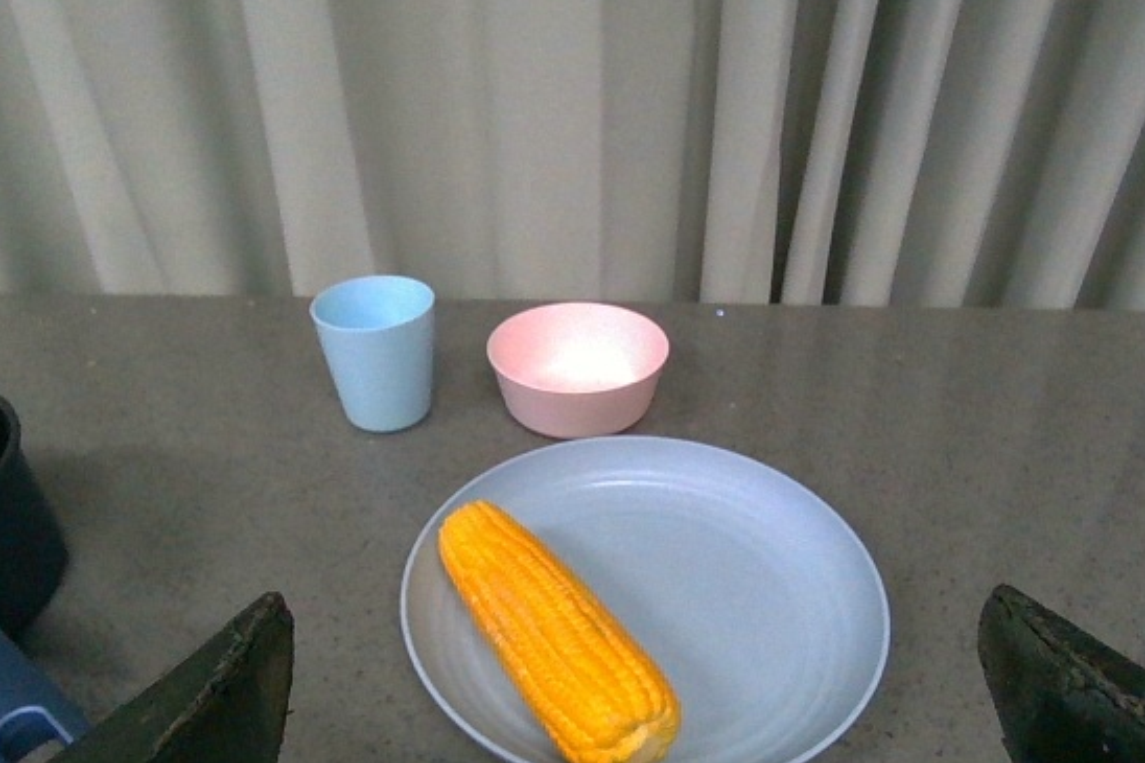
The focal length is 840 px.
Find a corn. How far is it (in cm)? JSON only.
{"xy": [594, 688], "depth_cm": 31.8}
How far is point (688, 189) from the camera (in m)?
0.679
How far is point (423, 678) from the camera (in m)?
0.342
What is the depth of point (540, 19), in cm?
57.7
